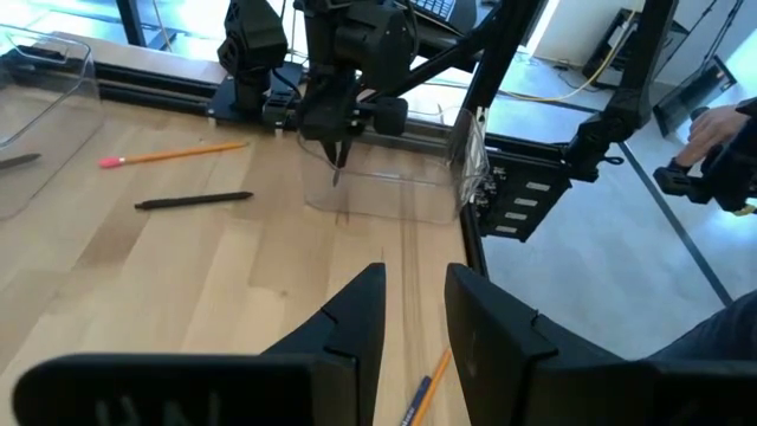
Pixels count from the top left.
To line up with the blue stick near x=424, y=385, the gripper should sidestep right.
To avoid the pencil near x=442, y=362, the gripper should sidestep left.
